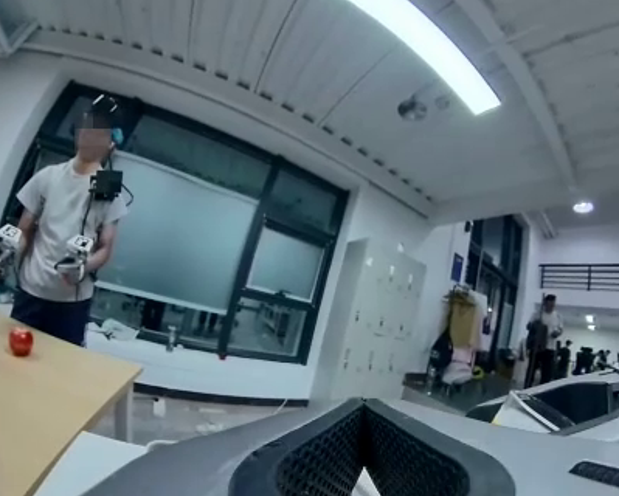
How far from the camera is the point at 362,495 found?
0.28 metres

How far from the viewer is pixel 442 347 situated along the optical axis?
2441mm

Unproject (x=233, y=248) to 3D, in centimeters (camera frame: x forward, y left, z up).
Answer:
(238.3, 76.3, 0.1)

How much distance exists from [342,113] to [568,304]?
728.6 cm

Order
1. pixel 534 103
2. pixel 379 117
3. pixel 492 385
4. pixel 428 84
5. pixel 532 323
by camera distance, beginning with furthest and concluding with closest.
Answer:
pixel 492 385 → pixel 532 323 → pixel 379 117 → pixel 428 84 → pixel 534 103

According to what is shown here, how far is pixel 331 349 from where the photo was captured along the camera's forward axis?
80.56 inches

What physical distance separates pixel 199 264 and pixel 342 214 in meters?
1.66

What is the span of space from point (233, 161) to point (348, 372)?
2409 mm

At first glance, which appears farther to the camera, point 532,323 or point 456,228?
point 456,228

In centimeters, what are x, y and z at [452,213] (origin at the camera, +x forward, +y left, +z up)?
(270.3, -182.2, 50.8)

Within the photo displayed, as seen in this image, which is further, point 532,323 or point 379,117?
point 532,323

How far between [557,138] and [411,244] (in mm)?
2036

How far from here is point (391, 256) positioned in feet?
7.23

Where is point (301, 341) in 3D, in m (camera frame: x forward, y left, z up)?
(2.530, 0.112, -1.051)

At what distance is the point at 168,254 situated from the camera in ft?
7.02

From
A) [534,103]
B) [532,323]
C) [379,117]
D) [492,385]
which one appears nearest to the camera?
[534,103]

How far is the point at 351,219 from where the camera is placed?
260.3 centimetres

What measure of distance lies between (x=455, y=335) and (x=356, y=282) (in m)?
1.70

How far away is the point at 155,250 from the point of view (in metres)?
2.10

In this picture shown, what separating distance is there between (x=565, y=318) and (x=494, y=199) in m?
6.30

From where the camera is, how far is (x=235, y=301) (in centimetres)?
228.4

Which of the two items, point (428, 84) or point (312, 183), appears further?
point (312, 183)

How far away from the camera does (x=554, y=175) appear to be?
154.4cm
